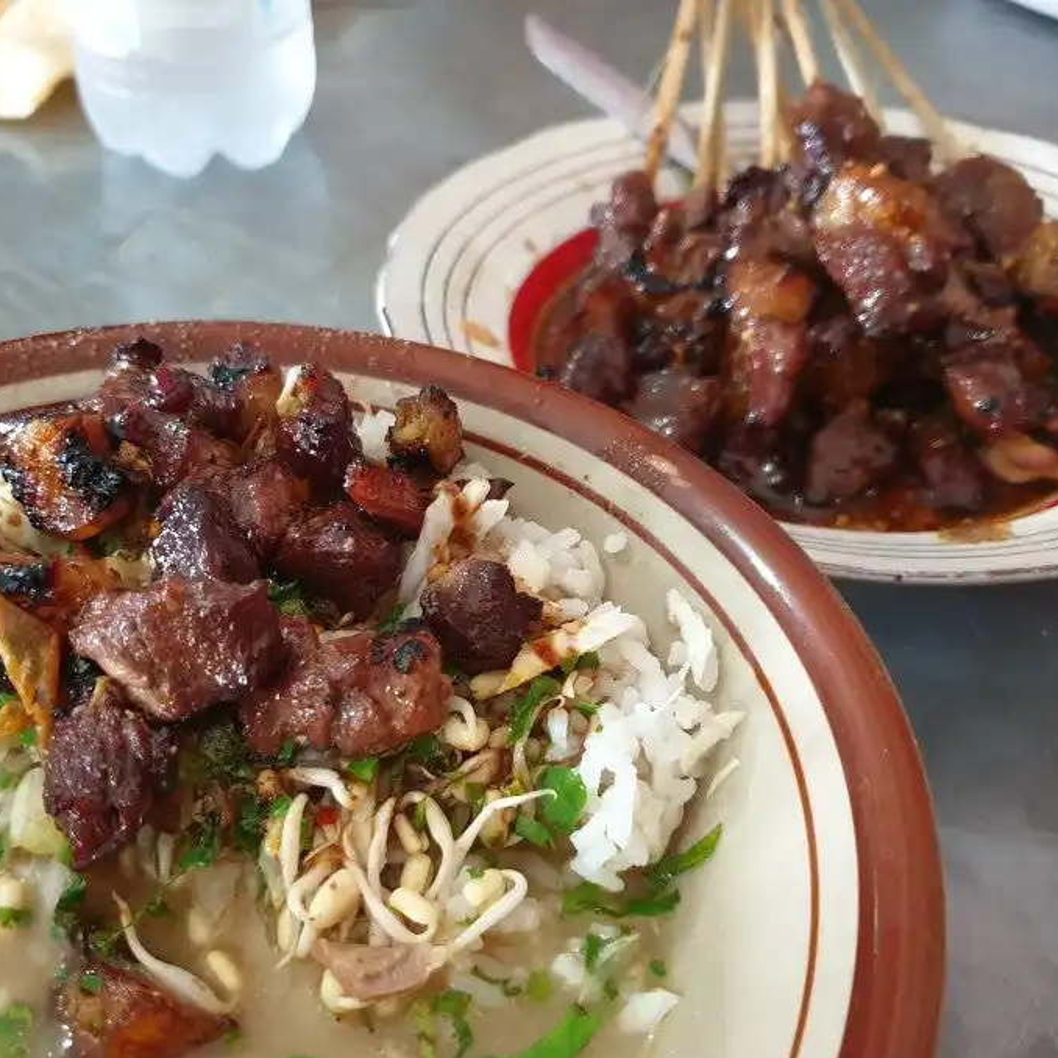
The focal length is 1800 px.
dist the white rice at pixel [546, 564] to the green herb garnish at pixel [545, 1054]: 7.6 cm
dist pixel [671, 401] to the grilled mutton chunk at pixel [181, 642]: 14.4 cm
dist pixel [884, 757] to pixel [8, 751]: 12.9 cm
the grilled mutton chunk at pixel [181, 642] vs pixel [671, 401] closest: the grilled mutton chunk at pixel [181, 642]
